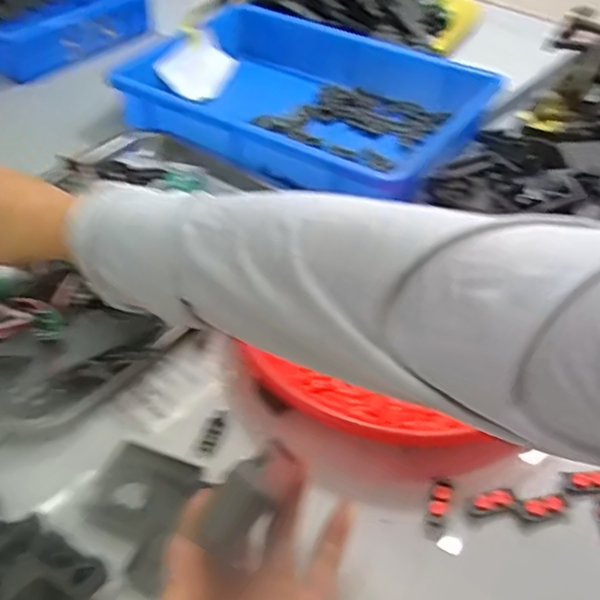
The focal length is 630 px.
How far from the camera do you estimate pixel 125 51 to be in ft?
3.00

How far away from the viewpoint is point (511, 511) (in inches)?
15.59

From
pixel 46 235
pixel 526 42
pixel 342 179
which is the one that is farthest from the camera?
pixel 526 42

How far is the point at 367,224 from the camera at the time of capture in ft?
0.97

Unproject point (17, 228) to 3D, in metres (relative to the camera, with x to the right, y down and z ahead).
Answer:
(-0.178, -0.045, 0.389)

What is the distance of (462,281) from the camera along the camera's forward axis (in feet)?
0.88

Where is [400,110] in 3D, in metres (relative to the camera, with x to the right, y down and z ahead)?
(0.115, -0.217, 0.776)

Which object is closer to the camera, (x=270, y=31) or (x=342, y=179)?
(x=342, y=179)

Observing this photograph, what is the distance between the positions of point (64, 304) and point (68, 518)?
6.92 inches

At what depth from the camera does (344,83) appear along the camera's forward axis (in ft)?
2.66

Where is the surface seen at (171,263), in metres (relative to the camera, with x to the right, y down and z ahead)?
(-0.070, -0.019, 0.339)

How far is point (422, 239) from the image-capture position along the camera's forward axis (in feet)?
0.94

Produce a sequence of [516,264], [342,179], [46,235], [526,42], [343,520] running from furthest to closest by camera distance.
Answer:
[526,42] > [342,179] > [46,235] > [343,520] > [516,264]

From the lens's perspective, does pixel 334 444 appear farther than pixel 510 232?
Yes

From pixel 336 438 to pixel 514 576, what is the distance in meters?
0.14

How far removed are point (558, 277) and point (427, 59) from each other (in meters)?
0.57

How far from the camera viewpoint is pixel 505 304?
25.3cm

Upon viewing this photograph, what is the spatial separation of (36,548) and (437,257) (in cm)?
28.2

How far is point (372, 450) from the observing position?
42.0cm

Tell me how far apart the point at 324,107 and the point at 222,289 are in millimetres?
491

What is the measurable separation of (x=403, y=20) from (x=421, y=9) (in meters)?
0.06

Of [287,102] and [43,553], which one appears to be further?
[287,102]

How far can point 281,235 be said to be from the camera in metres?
0.30
